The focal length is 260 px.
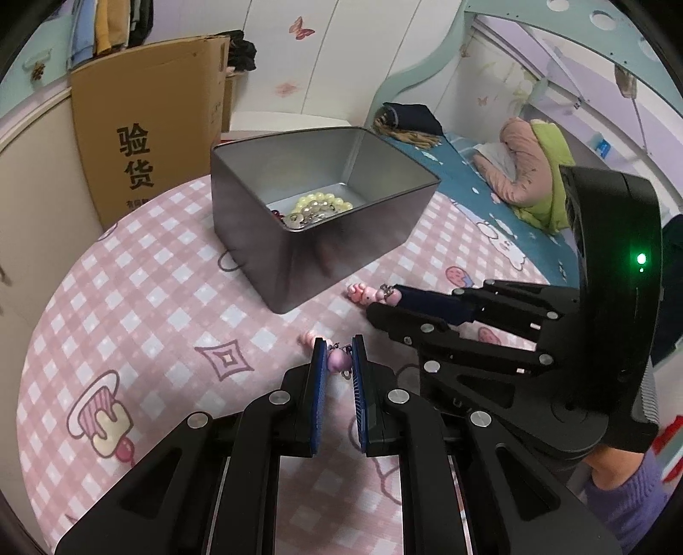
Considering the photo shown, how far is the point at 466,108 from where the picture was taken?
1306mm

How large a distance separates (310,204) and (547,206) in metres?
1.432

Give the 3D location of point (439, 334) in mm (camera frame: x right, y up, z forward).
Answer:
(50, -25, 122)

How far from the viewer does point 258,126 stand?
1.000m

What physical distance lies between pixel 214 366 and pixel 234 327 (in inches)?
1.04

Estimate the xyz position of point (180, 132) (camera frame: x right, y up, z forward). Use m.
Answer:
(-0.429, 0.416, 0.540)

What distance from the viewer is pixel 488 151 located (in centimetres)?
120.3

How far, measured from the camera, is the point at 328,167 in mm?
228

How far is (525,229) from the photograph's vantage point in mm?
1076

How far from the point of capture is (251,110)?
3.678ft

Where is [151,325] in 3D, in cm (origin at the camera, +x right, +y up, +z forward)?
(-11.2, -2.4, 12.9)

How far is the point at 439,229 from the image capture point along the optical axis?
0.855 ft

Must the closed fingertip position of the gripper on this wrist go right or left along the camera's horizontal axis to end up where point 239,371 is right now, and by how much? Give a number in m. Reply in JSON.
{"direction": "left", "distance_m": 0.053}

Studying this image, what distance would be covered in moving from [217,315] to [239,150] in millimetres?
107

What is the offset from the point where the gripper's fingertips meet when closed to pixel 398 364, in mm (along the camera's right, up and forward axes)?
(38, -16, 28)

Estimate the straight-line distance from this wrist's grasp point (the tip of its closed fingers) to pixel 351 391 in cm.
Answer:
3.0

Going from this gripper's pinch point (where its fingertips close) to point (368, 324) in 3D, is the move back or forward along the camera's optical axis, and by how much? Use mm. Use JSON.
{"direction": "forward", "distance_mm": 40}

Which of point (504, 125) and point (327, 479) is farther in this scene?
point (504, 125)

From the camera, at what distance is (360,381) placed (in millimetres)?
88

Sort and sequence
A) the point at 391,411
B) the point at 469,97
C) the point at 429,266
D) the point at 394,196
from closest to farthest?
1. the point at 391,411
2. the point at 394,196
3. the point at 429,266
4. the point at 469,97

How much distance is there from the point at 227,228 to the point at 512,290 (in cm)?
18.7

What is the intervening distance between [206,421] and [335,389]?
0.284 feet

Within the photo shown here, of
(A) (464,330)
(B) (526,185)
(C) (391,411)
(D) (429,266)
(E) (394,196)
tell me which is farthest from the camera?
(B) (526,185)

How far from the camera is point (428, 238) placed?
24.7 cm

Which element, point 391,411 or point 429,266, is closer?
point 391,411

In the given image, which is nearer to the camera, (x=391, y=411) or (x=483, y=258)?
(x=391, y=411)

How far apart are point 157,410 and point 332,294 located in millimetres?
132
